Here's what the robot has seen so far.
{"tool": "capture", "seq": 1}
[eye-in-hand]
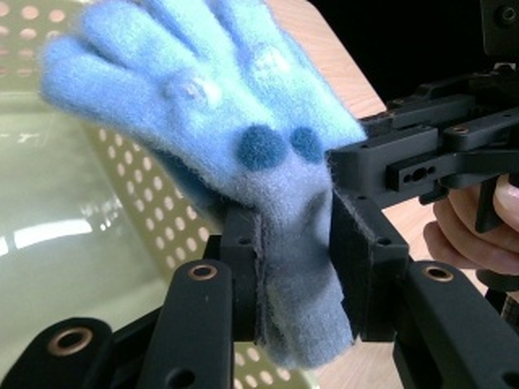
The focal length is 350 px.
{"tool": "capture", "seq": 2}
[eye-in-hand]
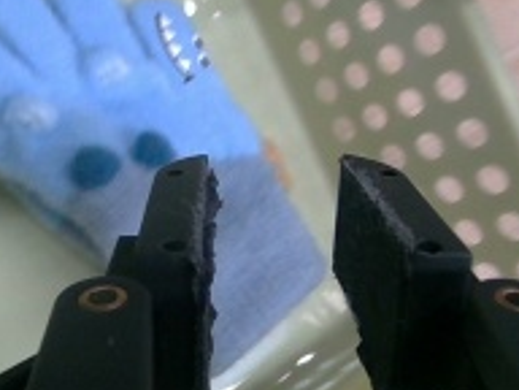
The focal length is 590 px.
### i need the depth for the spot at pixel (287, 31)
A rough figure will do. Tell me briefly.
21 cm, roughly.

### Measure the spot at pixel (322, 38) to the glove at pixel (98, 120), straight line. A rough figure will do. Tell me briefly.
Close to 9 cm.

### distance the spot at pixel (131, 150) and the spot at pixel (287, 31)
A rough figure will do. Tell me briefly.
roughly 9 cm

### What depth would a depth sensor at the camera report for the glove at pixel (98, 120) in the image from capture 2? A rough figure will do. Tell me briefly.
About 16 cm.

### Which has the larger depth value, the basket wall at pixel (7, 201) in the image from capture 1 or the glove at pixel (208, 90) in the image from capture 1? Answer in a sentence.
The basket wall is farther.

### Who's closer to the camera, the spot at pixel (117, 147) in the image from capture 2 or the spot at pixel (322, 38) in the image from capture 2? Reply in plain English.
The spot at pixel (117, 147) in the image from capture 2, by the look of it.

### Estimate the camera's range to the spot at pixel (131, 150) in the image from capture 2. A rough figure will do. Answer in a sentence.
That's 16 cm.

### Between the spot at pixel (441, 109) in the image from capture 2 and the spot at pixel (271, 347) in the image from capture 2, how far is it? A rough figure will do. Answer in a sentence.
It's about 10 cm.

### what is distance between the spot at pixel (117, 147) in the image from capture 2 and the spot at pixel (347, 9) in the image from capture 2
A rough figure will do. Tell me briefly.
Roughly 9 cm in a straight line.

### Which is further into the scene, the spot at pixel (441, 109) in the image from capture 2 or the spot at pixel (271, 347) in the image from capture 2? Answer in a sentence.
The more distant is the spot at pixel (271, 347) in the image from capture 2.

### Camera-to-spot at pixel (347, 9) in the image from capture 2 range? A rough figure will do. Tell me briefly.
Estimated at 19 cm.

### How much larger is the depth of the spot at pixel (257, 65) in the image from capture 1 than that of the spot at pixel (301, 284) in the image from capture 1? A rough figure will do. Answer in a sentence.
It's 2 cm farther away.

